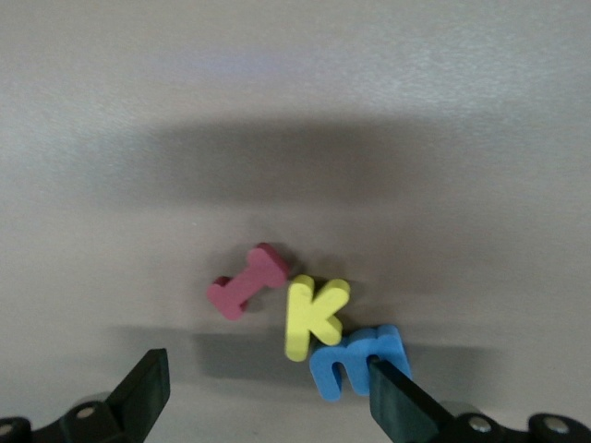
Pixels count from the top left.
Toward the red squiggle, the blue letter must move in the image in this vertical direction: up.
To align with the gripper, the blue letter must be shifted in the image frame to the left.
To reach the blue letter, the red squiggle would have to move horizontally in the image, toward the right.
